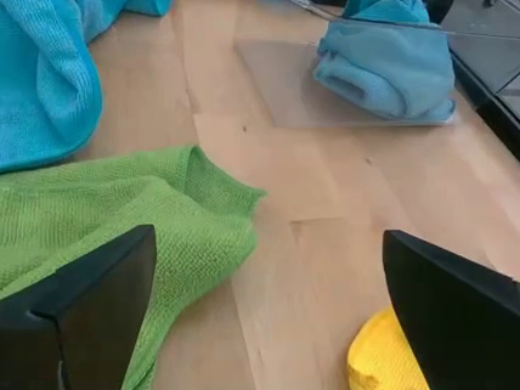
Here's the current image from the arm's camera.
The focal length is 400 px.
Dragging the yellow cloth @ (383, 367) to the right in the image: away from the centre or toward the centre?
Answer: away from the centre
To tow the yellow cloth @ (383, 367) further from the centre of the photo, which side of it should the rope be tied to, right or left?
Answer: right
